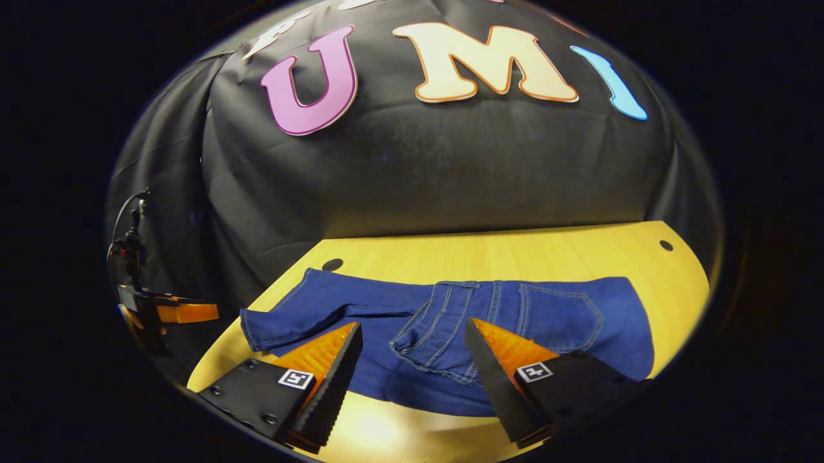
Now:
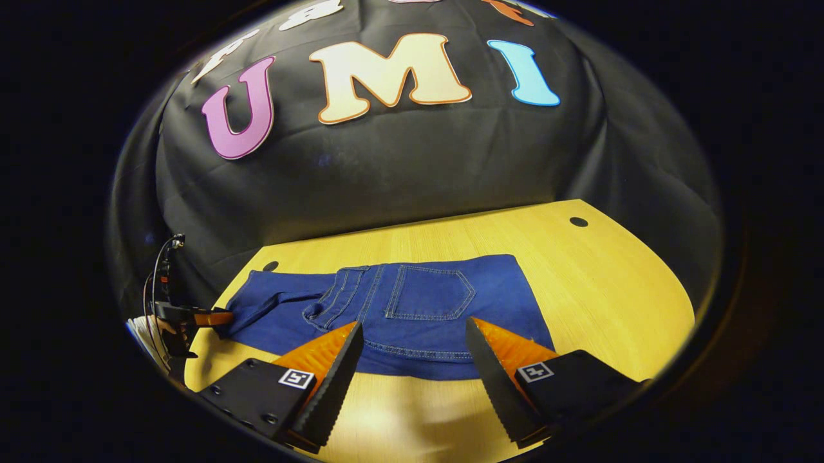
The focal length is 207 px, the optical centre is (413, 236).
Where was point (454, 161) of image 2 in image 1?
[565, 165]
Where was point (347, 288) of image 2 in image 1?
[451, 310]
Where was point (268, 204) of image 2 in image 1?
[338, 191]
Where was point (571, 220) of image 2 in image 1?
[661, 243]
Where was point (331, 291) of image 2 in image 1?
[426, 311]
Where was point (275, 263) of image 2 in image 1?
[339, 262]
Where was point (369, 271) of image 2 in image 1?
[481, 290]
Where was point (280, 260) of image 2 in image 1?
[345, 259]
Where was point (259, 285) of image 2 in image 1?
[317, 288]
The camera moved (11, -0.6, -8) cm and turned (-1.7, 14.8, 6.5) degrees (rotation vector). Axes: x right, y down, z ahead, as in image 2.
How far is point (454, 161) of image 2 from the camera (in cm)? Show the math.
Same point in image 1: (565, 165)
Lens distortion: too large to triangulate
Estimated depth ≈ 47.9 cm
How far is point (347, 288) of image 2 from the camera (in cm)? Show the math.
Same point in image 1: (451, 310)
Lens distortion: too large to triangulate
Estimated depth ≈ 33.8 cm
